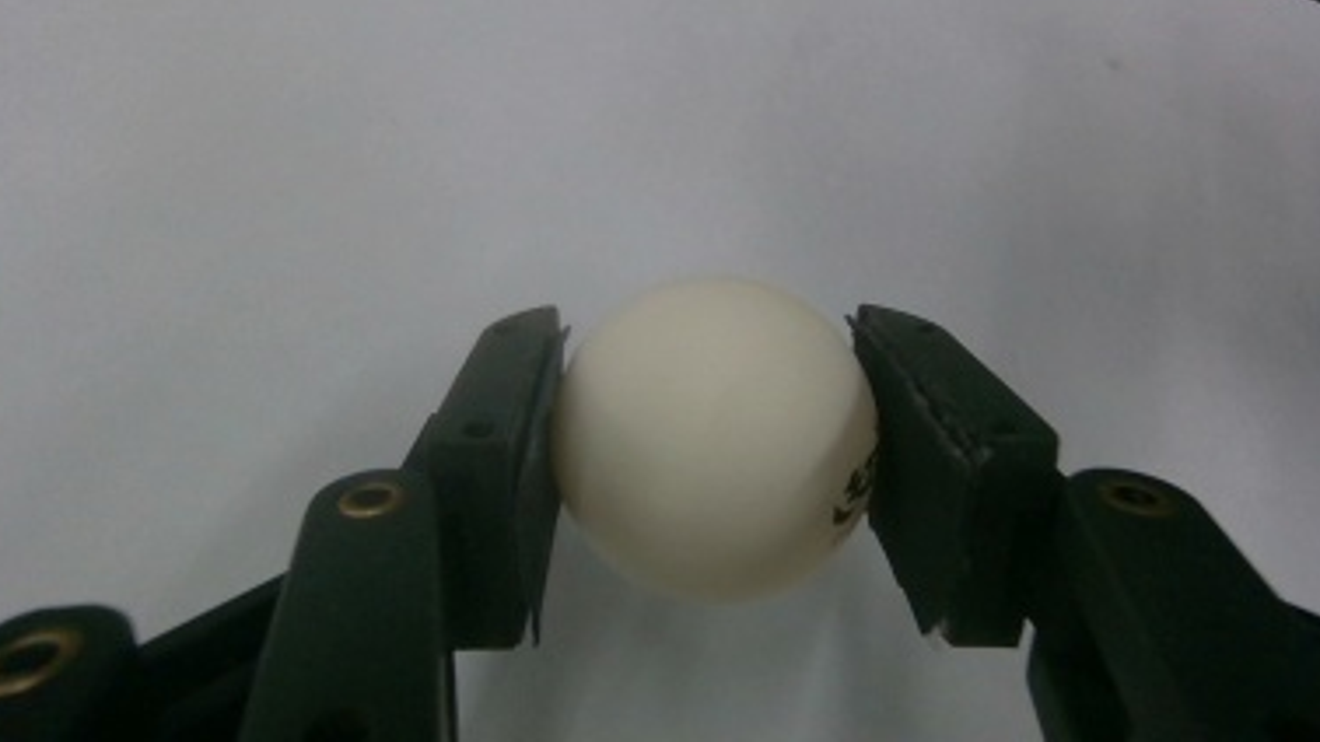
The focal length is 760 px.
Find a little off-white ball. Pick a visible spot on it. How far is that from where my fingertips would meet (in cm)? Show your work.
Where the fingertips would meet: at (698, 373), depth: about 11.4 cm
Little off-white ball: at (712, 421), depth: about 7.0 cm
Ahead = object depth - fingertip depth = 7.0 - 11.4 = -4.4 cm
Right of the fingertips: about -0.2 cm
Down from the fingertips: about 0.2 cm
Distance = sqrt(ahead^2 + right^2 + down^2) = sqrt((-4.4)^2 + (-0.2)^2 + 0.2^2) = 4.4 cm
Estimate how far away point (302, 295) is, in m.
0.139
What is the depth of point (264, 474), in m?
0.121
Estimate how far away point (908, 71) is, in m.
0.202
